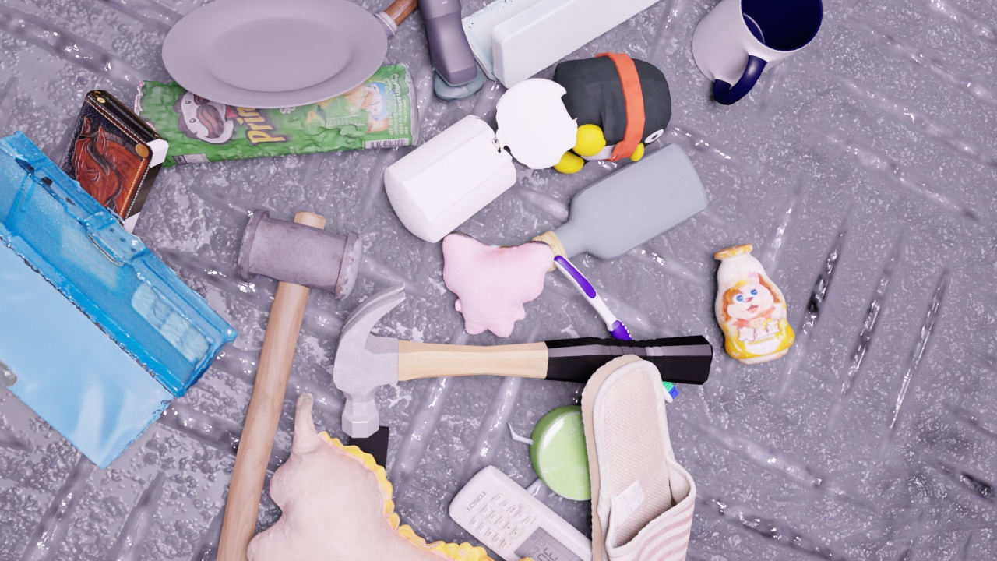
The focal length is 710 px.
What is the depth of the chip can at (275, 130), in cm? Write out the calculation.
Edges: (133, 111), (415, 91)
True span parallel to the image plane: about 23.9 cm
Apparent span = sqrt((415 - 133)^2 + (111 - 91)^2) = 283 px
Distance from the camera = focal length * true span / apparent span = 710 * 23.9 / 283 = 60.0 cm
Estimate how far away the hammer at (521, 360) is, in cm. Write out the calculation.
Edges: (344, 408), (713, 348)
True span parallel to the image plane: about 32.5 cm
Apparent span = sqrt((713 - 344)^2 + (408 - 348)^2) = 374 px
Distance from the camera = focal length * true span / apparent span = 710 * 32.5 / 374 = 61.7 cm
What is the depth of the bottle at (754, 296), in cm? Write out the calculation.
Edges: (733, 246), (765, 362)
True span parallel to the image plane: about 11.3 cm
Apparent span = sqrt((765 - 733)^2 + (362 - 246)^2) = 120 px
Distance from the camera = focal length * true span / apparent span = 710 * 11.3 / 120 = 66.9 cm
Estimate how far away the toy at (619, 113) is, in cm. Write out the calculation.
Edges: (562, 100), (671, 100)
True span parallel to the image plane: about 9.8 cm
Apparent span = 671 - 562 = 109 px
Distance from the camera = focal length * true span / apparent span = 710 * 9.8 / 109 = 63.8 cm
